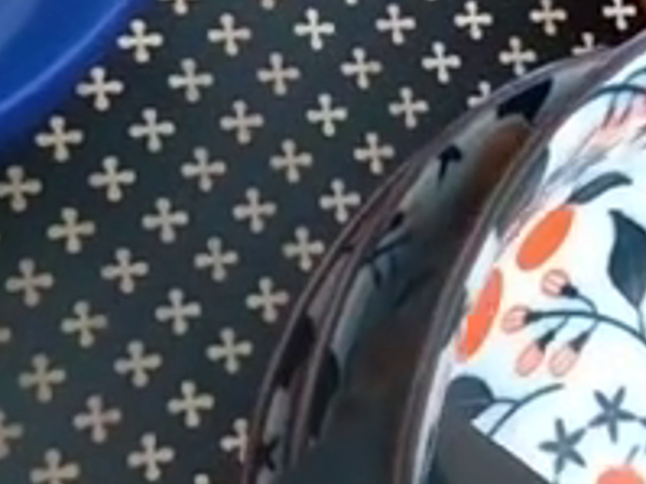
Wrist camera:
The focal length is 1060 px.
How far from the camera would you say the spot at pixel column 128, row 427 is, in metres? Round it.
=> Along the camera's viewing axis, the spot at pixel column 128, row 427 is 0.18 metres out.
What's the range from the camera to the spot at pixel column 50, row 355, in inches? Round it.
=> The spot at pixel column 50, row 355 has a depth from the camera of 7 inches.
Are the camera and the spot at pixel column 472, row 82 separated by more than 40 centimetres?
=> Nope.
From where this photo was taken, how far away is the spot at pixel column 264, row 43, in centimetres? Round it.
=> The camera sees the spot at pixel column 264, row 43 at a depth of 19 centimetres.
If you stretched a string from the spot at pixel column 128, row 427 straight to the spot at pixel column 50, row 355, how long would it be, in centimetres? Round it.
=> Between the spot at pixel column 128, row 427 and the spot at pixel column 50, row 355, the distance is 2 centimetres.
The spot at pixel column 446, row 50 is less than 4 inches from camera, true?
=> Nope.
